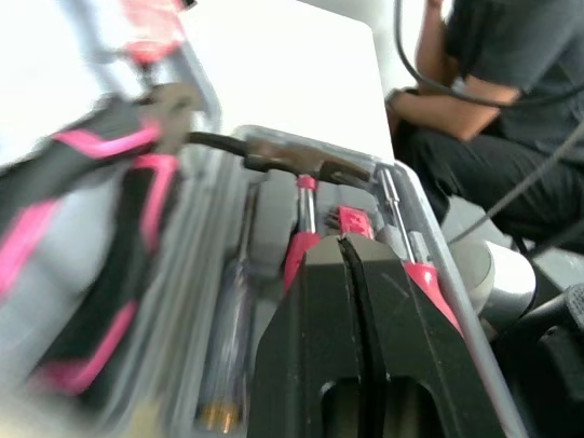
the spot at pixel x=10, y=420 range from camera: 11.2 cm
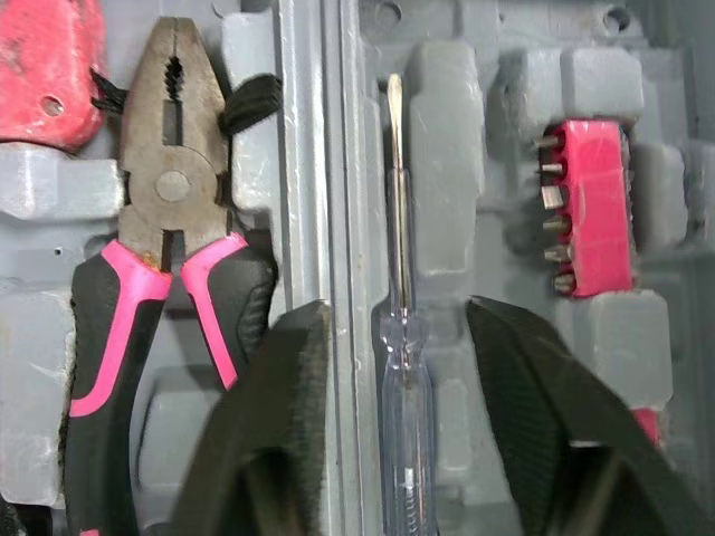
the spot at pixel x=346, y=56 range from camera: 10.9 cm
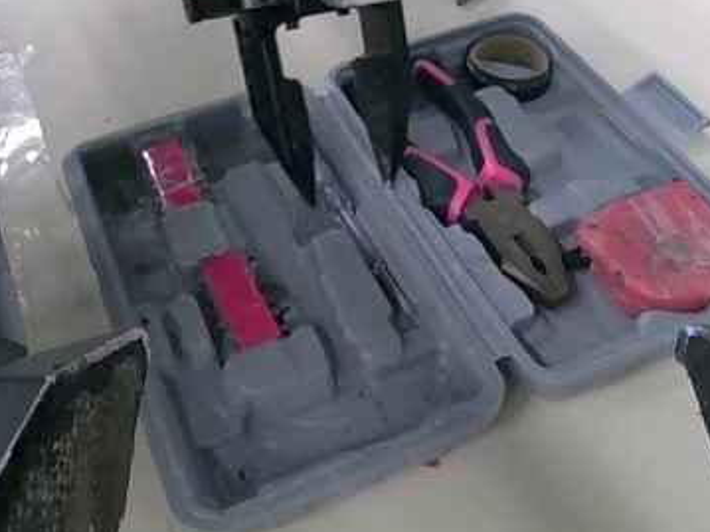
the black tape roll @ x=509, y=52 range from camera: 38.5 cm
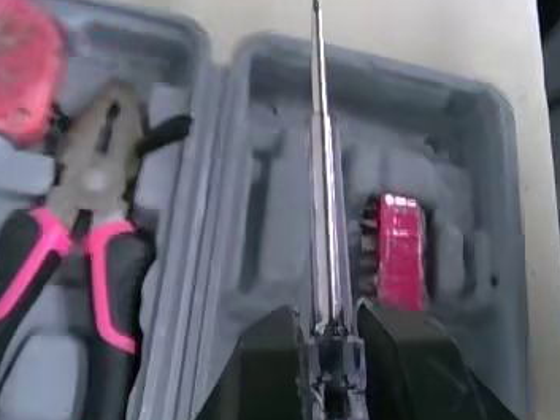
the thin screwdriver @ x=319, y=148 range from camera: 12.0 cm
